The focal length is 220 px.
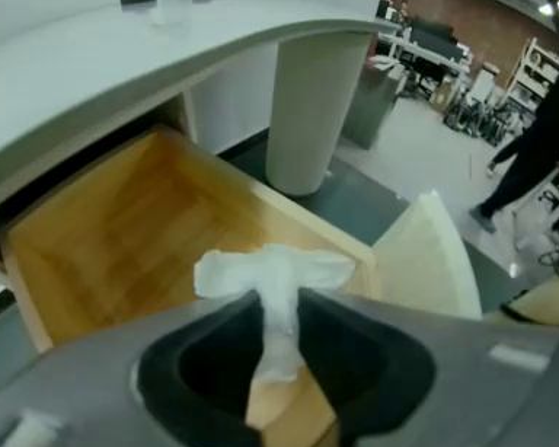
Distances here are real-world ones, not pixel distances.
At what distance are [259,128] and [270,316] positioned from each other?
1026 mm

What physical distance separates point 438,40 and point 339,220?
299.2 centimetres

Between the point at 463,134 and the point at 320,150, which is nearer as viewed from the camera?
the point at 320,150

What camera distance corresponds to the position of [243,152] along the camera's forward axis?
101.3 cm

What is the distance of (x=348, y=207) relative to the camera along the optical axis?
3.018ft

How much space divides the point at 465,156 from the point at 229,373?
9.007 feet

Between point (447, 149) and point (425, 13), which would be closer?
point (447, 149)

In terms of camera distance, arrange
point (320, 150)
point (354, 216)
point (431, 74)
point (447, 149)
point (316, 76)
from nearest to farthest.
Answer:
point (316, 76)
point (320, 150)
point (354, 216)
point (447, 149)
point (431, 74)

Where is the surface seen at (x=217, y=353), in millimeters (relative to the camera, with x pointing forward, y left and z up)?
(78, 22, -50)

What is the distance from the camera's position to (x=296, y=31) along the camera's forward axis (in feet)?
0.637

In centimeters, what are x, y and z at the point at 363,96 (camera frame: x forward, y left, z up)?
(145.3, -66.2, 95.0)

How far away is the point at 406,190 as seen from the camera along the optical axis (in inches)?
58.28

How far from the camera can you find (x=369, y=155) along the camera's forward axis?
1.631 m

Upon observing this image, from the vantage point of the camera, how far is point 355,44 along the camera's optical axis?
0.441 metres

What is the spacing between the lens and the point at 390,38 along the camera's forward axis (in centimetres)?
215.8

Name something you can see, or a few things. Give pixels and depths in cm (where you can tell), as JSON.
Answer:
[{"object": "thick white pedestal", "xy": [313, 109], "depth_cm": 54.1}, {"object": "crumpled white tissue", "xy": [275, 271]}]

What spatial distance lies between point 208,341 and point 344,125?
6.309 feet

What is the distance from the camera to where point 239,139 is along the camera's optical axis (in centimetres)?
94.3
